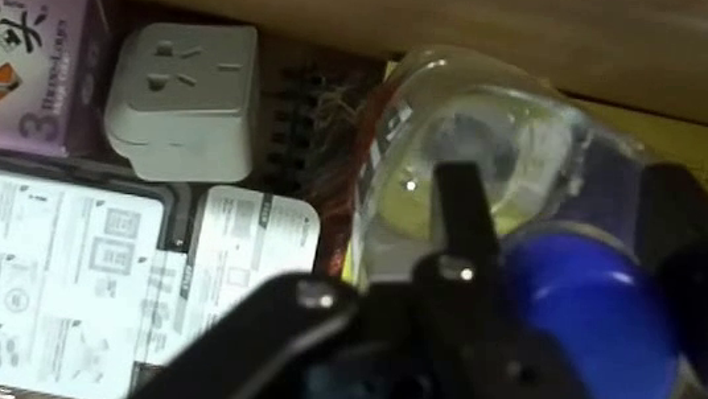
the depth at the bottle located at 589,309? The picture puts the bottle located at 589,309 at a depth of 145 mm.
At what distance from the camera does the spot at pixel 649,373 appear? Relative to the camera, the spot at pixel 649,373 sits at a depth of 146 mm.
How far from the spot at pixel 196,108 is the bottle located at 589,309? A string stretched from the bottle located at 589,309 to the spot at pixel 196,108 would measure 214 mm.
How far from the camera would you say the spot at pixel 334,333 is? The spot at pixel 334,333 lies at roughly 116 mm from the camera.
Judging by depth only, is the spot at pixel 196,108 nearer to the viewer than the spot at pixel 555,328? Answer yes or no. No
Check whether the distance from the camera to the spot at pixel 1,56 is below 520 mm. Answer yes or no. Yes
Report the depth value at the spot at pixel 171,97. Judging by eye, the spot at pixel 171,97 is 336 mm from the camera.
